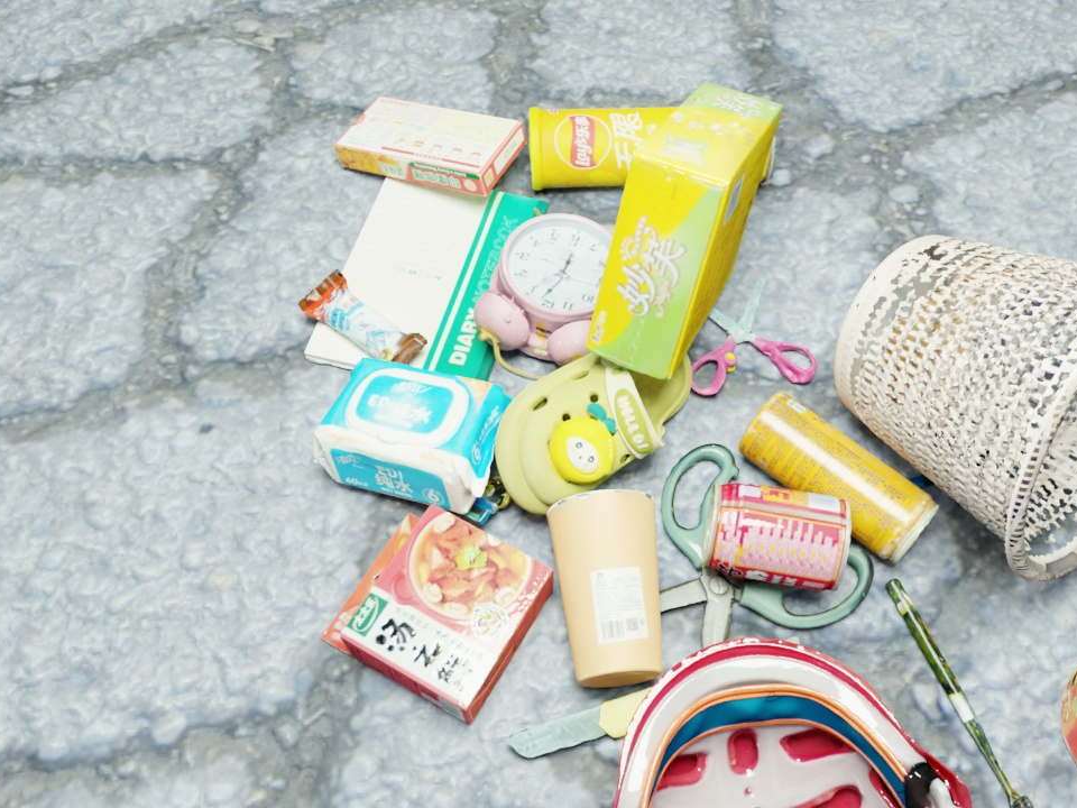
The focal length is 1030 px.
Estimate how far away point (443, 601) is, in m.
0.695
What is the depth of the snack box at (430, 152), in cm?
91.4
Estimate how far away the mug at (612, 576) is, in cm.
71.2
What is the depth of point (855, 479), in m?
0.738
